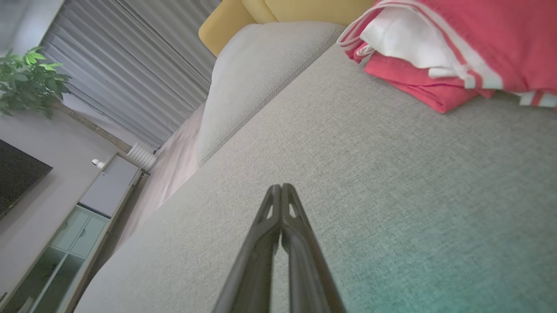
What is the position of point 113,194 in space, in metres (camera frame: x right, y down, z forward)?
(-1.788, 0.228, 2.279)

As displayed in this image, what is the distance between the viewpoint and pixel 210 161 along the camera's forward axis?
1.273ft

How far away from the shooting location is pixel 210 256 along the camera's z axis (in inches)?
8.28

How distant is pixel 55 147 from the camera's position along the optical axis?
7.947ft

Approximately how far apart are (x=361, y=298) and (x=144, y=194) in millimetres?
2846

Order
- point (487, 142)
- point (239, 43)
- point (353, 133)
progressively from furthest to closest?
point (239, 43), point (353, 133), point (487, 142)

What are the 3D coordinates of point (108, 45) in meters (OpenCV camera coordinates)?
(-2.362, -1.782, 2.858)

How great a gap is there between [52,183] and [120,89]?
1.737 metres

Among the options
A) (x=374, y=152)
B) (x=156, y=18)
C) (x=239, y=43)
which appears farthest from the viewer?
(x=156, y=18)

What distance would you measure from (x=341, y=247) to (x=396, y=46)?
0.153 metres

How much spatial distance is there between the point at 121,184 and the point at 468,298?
3.024m

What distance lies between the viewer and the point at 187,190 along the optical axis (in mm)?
372

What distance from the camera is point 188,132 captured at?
9.272 feet

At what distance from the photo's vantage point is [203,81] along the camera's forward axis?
10.976 ft

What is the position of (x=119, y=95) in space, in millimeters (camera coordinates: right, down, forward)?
(-2463, -1212, 3255)

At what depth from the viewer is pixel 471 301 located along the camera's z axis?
88mm

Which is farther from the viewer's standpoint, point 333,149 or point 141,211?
point 141,211

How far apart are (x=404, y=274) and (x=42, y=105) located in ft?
12.309

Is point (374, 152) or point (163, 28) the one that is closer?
point (374, 152)

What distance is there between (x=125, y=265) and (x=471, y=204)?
0.466m

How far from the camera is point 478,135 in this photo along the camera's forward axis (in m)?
0.119

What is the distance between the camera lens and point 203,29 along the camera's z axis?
2.333 m

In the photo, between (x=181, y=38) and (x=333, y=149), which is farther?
(x=181, y=38)
